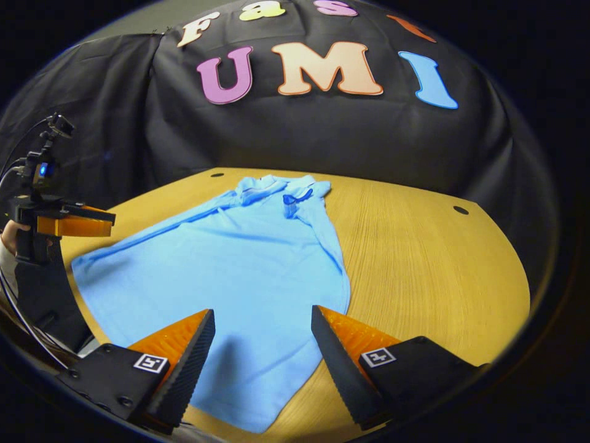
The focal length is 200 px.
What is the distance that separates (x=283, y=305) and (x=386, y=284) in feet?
0.426

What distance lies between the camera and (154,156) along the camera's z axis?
0.786 metres

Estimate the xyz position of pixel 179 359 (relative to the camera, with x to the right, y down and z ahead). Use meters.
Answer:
(-0.053, 0.078, 0.061)

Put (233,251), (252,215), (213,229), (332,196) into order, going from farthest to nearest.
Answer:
(332,196) → (252,215) → (213,229) → (233,251)

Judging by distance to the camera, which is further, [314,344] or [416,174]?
[416,174]

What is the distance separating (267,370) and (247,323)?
6.4cm

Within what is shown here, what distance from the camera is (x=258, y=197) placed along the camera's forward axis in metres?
0.446

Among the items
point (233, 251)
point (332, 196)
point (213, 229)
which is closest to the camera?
point (233, 251)

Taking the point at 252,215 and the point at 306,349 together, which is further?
the point at 252,215

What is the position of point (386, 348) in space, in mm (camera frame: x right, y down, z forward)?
(50, 70, 71)

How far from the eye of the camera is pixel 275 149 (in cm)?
69.3

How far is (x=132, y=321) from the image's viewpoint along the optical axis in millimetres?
141

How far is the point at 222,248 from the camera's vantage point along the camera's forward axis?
0.948 ft

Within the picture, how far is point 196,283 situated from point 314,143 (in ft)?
2.026

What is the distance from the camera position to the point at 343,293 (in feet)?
0.669

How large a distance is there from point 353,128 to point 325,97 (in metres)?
0.154

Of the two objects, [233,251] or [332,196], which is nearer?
[233,251]

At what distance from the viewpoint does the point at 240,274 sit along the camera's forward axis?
0.787 feet

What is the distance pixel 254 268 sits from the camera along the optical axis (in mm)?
250

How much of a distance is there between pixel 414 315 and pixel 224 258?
267 millimetres

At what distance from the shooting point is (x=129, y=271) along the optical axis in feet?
0.712

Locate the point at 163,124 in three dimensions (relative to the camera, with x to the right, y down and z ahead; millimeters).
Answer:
(-630, -569, 705)

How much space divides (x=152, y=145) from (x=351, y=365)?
3.797ft
